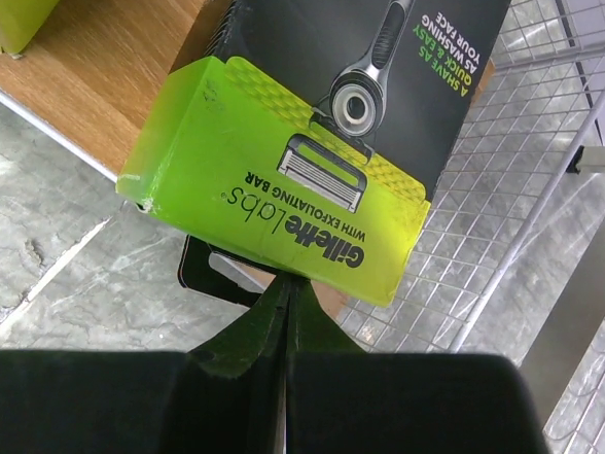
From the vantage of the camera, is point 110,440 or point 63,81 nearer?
point 110,440

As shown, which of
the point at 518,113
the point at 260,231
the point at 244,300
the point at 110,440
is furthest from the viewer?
the point at 518,113

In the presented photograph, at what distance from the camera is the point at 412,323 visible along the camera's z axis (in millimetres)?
263

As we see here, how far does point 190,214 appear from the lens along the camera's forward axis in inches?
4.30

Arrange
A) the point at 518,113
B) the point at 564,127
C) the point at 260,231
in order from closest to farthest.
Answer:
the point at 260,231 < the point at 518,113 < the point at 564,127

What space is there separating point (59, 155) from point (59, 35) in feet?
0.135

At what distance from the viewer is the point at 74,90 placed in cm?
13.7

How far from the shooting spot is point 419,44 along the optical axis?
0.138 metres

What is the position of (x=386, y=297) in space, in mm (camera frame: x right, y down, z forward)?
(32, 26, 152)

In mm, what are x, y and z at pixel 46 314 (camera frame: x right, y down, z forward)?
(-98, 34, 154)

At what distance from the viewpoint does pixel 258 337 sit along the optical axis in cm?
8.5

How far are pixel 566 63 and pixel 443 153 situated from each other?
0.788 feet

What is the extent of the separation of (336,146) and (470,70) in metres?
0.065

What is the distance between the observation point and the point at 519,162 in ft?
0.976

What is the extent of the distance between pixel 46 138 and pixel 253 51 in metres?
0.088

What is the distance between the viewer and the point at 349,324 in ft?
0.767

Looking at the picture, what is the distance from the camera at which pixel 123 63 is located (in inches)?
5.67

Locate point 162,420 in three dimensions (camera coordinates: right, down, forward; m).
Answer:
(-0.011, 0.015, 0.031)

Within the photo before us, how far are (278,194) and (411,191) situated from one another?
5.4cm

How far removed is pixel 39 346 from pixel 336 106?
0.142 m

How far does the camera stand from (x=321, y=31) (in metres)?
0.121

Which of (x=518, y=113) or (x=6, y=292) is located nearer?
(x=6, y=292)

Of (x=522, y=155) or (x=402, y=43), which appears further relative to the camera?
(x=522, y=155)
